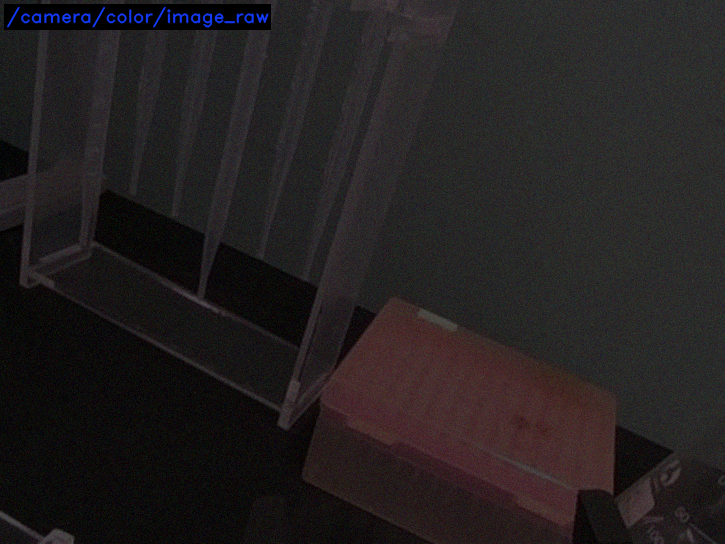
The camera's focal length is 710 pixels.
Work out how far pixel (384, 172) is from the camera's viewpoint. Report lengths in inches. 11.0 inches.
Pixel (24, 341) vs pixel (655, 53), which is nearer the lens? Pixel (24, 341).
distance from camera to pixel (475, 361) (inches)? 12.3 inches.
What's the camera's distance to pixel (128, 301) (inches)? 14.1 inches.
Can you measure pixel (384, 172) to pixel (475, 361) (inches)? 3.8 inches.
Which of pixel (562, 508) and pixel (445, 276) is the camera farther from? Pixel (445, 276).
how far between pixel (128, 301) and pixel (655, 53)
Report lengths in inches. 18.2 inches.
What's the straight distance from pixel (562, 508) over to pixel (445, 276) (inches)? 18.5 inches.
